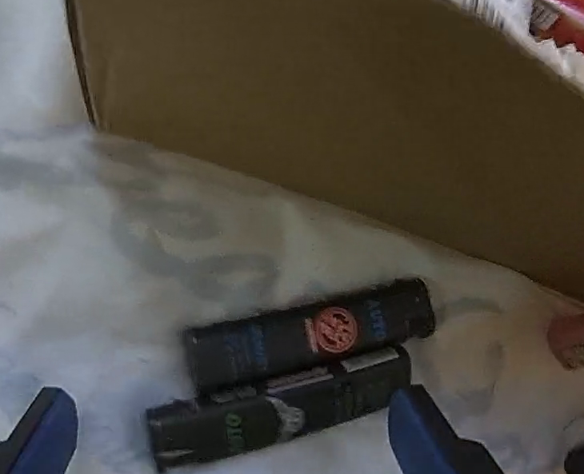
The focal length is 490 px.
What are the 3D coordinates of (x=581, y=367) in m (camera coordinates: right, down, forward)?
(0.123, 0.052, 0.176)

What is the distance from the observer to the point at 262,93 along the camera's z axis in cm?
9.3

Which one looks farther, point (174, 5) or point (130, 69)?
point (130, 69)

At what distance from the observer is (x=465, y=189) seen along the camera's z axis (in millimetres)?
112

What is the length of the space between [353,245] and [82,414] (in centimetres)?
9.1

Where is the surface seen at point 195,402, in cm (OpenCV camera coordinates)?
(-2.3, 4.1, 11.7)

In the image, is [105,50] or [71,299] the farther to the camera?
[71,299]

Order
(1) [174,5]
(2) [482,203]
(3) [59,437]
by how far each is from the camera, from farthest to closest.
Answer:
(2) [482,203], (3) [59,437], (1) [174,5]

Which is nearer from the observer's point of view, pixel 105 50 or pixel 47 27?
pixel 105 50

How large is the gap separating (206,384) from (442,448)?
6.1 centimetres

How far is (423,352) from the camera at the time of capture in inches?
5.98

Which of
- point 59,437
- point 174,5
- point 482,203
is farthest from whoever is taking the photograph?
point 482,203

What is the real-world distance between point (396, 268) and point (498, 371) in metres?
0.057

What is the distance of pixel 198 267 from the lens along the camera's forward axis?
0.130 meters

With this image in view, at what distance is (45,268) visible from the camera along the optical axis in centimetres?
11.5

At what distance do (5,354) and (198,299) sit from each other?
54mm

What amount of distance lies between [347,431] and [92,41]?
12.2 cm

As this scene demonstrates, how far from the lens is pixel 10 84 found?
118mm

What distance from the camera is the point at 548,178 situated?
9.3 centimetres

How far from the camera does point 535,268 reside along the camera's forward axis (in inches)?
6.16

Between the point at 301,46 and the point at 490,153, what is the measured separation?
4.3 centimetres

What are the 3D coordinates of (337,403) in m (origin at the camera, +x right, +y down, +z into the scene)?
(0.013, 0.044, 0.127)

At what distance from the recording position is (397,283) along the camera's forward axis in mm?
150
